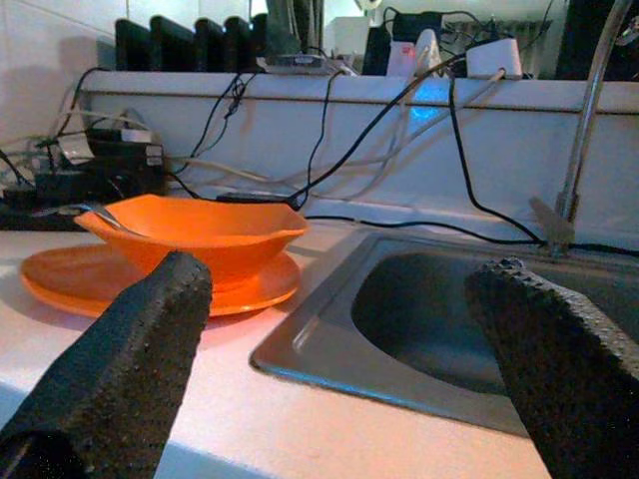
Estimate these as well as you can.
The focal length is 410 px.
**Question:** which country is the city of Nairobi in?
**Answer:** Nairobi is in Kenya.

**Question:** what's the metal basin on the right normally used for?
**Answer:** Washing dishes

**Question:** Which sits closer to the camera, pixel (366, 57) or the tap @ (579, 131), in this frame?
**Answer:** the tap @ (579, 131)

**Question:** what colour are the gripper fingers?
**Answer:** The gripper fingers are black.

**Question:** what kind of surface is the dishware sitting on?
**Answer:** It's on a pale countertop.

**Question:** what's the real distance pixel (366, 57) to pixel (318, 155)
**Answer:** 184 mm

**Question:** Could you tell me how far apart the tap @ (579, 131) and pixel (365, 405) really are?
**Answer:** 494 mm

